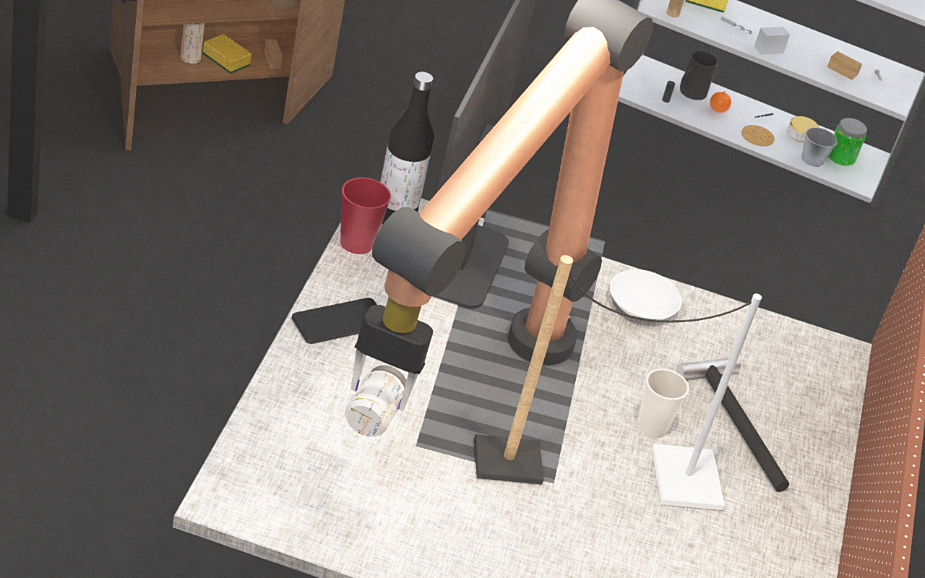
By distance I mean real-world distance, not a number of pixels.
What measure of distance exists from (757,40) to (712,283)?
2.419 feet

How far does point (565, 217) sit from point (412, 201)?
442 mm

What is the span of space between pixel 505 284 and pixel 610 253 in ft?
4.500

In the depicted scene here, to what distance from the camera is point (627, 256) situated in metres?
4.474

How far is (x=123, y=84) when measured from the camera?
4.523m

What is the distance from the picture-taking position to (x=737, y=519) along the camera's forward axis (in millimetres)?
2802

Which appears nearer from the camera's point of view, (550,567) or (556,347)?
(550,567)

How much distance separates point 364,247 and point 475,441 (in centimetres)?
47.0

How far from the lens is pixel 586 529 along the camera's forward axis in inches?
107.33

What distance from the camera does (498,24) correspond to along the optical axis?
5184 mm

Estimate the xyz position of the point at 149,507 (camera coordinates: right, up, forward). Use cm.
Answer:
(-62.2, -43.4, 357.2)

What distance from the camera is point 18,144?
4.012 meters

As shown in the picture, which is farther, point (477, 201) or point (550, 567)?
point (550, 567)

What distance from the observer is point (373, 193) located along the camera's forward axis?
122.51 inches

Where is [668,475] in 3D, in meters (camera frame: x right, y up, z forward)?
(0.323, -0.292, 2.826)

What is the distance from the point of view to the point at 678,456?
2863 millimetres

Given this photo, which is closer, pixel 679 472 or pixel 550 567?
pixel 550 567
